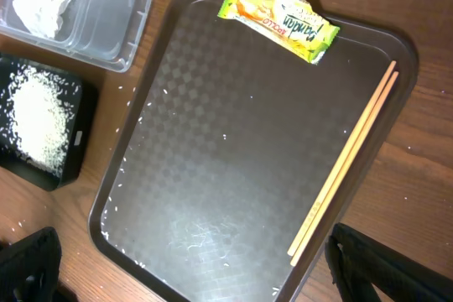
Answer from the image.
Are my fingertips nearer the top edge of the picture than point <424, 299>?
Yes
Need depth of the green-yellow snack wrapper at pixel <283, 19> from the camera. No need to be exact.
311 millimeters
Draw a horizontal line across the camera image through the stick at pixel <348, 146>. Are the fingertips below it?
Yes
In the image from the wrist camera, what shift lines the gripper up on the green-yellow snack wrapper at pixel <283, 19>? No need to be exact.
Right 107 millimeters, then up 78 millimeters
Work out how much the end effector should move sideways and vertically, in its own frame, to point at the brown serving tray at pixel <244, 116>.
Right 68 millimeters, then down 33 millimeters
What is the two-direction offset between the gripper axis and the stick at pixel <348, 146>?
Right 176 millimeters, then down 50 millimeters
